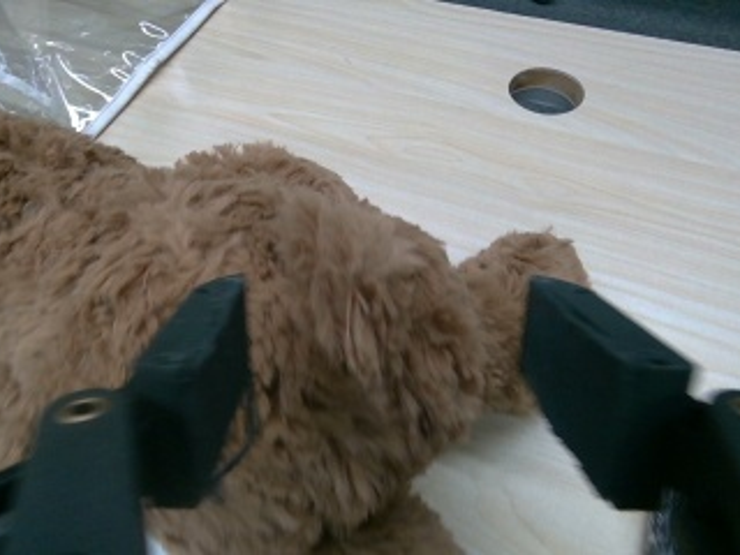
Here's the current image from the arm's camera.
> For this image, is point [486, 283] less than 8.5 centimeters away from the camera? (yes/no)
No
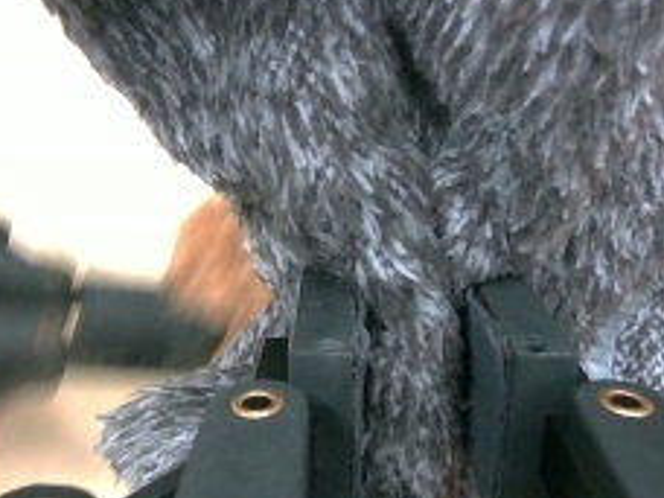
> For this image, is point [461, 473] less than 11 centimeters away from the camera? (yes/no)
Yes
